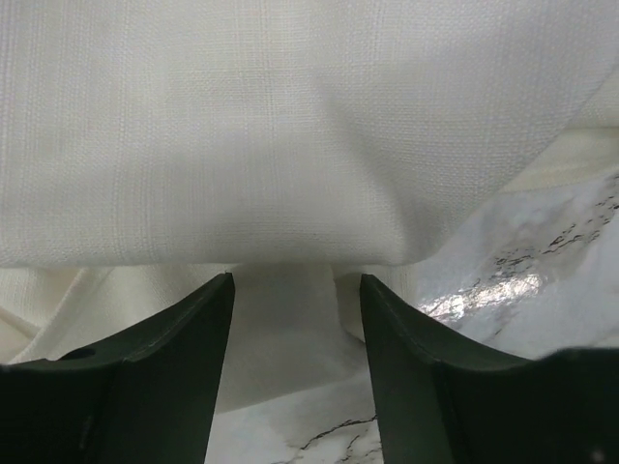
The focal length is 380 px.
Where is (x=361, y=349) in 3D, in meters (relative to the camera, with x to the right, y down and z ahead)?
(0.020, 0.047, 0.157)

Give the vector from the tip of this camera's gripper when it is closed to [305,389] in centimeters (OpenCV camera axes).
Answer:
(0.3, 4.7, 1.3)

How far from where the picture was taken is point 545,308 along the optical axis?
0.151 meters

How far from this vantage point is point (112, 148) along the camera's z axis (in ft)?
0.386

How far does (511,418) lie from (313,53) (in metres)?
0.099

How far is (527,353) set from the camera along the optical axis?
15.4 cm

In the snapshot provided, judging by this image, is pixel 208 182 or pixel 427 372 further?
pixel 208 182

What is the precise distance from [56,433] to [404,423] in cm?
6.5

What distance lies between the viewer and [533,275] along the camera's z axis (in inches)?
5.87

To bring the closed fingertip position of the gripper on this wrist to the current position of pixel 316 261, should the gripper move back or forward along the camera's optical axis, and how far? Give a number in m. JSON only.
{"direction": "back", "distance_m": 0.018}

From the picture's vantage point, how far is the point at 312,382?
0.526ft

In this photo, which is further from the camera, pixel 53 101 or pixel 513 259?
pixel 513 259

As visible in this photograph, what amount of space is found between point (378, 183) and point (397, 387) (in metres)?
0.055

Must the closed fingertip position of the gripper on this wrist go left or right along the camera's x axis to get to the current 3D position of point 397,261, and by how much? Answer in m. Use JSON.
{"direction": "right", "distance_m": 0.035}

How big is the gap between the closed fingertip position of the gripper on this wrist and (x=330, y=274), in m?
0.014

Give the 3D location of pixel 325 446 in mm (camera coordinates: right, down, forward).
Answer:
(6, 92, 166)

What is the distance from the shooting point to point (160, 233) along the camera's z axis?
0.392 ft

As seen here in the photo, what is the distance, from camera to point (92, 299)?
15.7 cm

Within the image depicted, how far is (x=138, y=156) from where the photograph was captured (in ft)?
0.386

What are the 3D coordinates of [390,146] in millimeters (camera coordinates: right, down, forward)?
(21, -24, 101)

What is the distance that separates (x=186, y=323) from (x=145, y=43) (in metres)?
0.089

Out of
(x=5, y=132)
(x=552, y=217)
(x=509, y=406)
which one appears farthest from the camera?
(x=552, y=217)

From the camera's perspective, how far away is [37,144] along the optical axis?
0.383 feet

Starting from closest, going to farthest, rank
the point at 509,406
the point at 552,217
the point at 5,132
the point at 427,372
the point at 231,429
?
the point at 509,406 → the point at 427,372 → the point at 5,132 → the point at 552,217 → the point at 231,429

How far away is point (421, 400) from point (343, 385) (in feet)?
0.319

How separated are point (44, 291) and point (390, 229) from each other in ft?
0.463

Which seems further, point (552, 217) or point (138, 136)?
point (552, 217)
